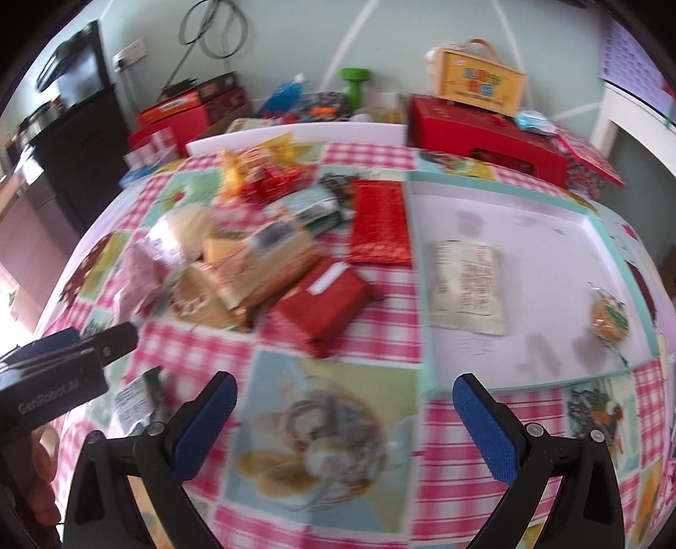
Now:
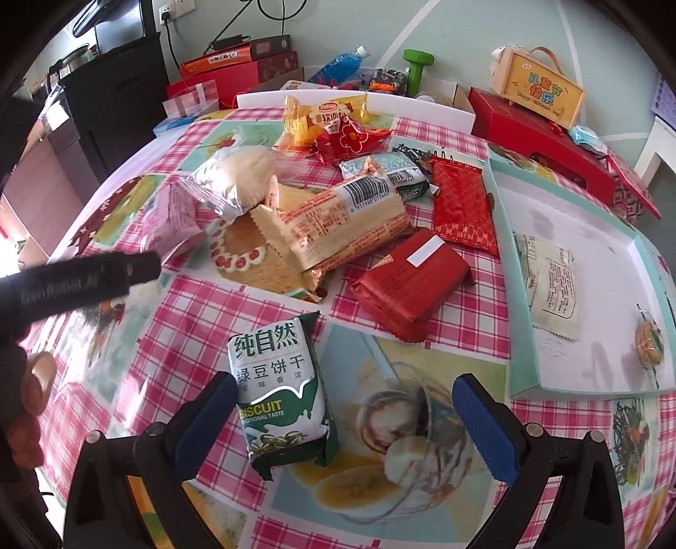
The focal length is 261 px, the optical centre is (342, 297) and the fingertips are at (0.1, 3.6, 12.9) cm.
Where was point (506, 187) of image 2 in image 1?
[432, 194]
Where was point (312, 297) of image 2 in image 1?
[242, 329]
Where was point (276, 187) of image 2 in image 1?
[208, 243]
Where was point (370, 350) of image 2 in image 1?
[289, 367]
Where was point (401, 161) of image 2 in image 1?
[316, 195]
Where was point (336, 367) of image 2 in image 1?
[264, 384]
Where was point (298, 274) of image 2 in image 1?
[228, 313]
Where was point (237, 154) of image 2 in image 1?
[179, 214]
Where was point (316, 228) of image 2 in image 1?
[233, 276]
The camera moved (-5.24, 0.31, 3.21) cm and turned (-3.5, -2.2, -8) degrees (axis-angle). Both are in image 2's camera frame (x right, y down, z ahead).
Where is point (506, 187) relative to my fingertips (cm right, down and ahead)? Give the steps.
Match in image 1: (432, 194)
Lens distortion: too large to triangulate
Depth by eye ≈ 23.0 cm
Right of the camera ≈ 18.3 cm
Down from the camera ≈ -12.3 cm
Offset = (right, down, depth) − fingertips = (18.3, -12.3, 23.0) − (0.1, 3.6, 12.9) = (18.2, -15.9, 10.1) cm
Is that point where the fingertips would close? no
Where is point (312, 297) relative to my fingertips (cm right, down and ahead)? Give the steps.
Match in image 1: (242, 329)
Lens distortion: too large to triangulate
Depth by eye ≈ 15.7 cm
Right of the camera = (x − centre x) × depth / focal length = (312 − 342) × 15.7 / 261 = -1.8 cm
Down from the camera = (y − centre y) × depth / focal length = (297 − 297) × 15.7 / 261 = 0.0 cm
Offset = (right, down, depth) − fingertips = (-1.8, 0.0, 15.7) − (0.1, 3.6, 12.9) = (-1.9, -3.6, 2.8) cm
Is that point where the fingertips would close? no
